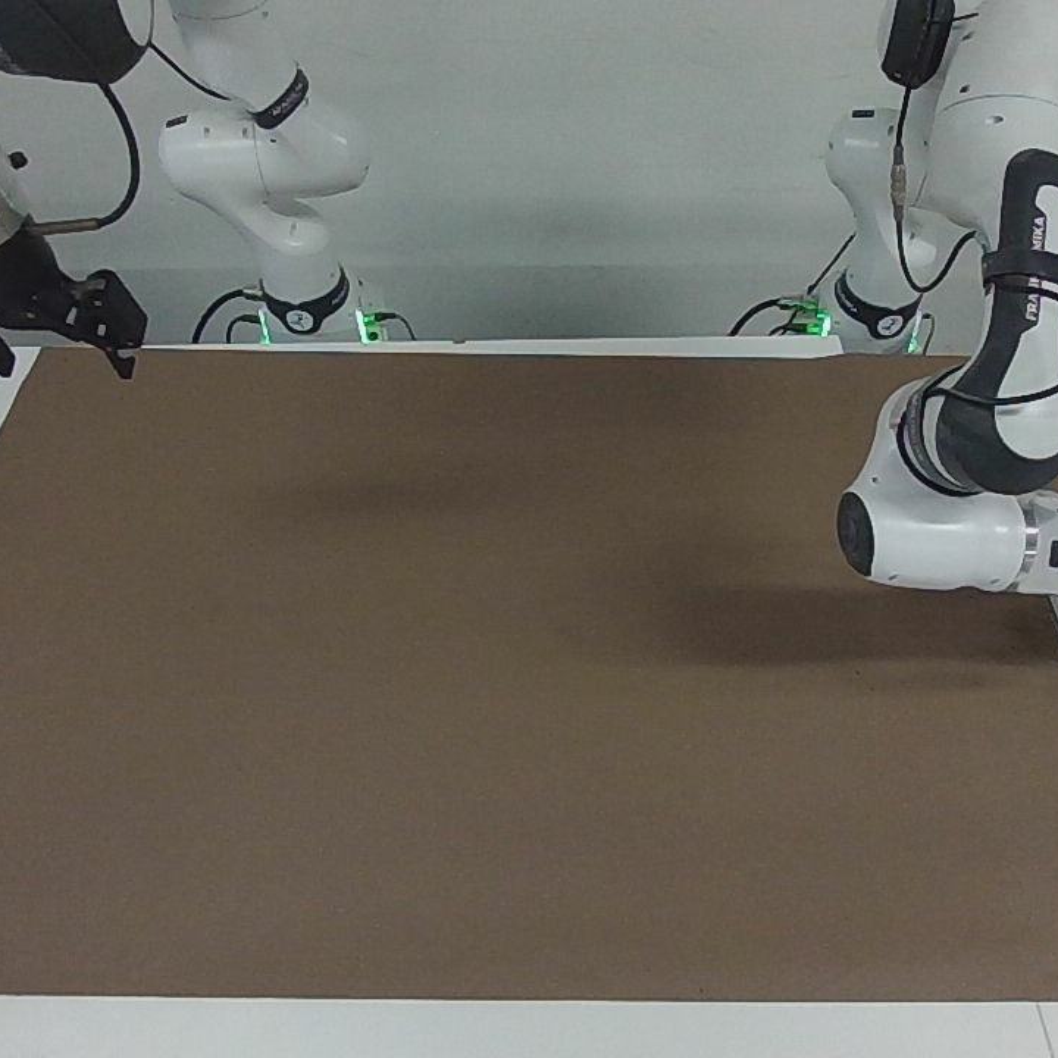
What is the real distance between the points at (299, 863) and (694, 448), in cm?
65.5
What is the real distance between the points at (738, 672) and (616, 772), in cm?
17.3
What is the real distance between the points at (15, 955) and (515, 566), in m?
0.591
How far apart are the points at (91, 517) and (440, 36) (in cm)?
97.3
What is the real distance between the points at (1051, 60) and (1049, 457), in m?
0.322
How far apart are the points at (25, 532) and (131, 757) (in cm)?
33.6
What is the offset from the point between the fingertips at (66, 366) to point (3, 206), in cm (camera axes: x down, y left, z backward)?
-6.9, -5.6, 16.7
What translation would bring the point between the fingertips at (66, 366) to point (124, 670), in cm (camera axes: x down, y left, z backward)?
28.0, 7.0, -22.9
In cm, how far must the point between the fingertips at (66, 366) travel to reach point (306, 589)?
36.9
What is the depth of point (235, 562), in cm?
103.7
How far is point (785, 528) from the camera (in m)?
1.082
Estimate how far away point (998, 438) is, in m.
0.626
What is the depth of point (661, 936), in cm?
81.1
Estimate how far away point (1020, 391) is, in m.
0.627
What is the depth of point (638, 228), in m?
1.824
